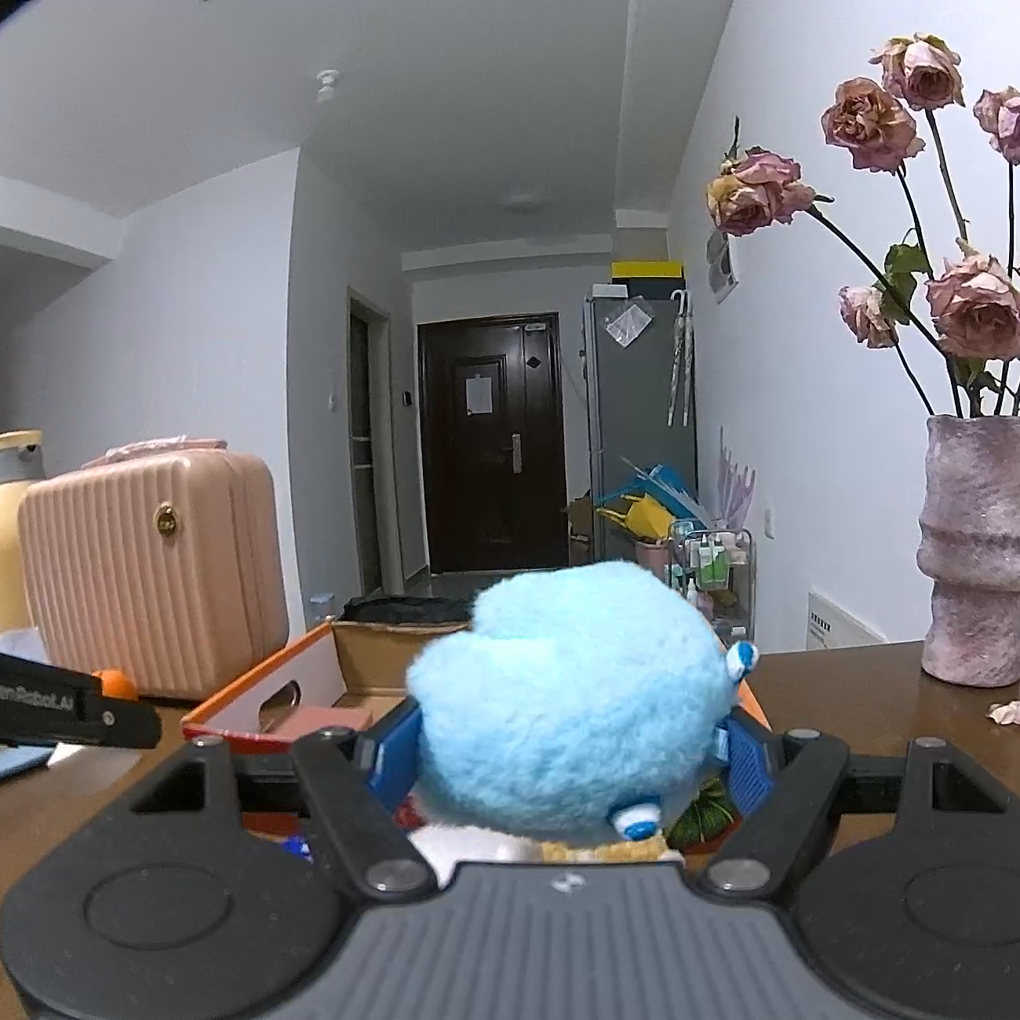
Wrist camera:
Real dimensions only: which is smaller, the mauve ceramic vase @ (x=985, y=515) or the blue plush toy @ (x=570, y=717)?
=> the blue plush toy
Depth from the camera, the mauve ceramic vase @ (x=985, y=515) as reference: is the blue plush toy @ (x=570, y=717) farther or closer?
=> closer
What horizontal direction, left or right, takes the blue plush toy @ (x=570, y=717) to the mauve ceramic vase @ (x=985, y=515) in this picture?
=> right
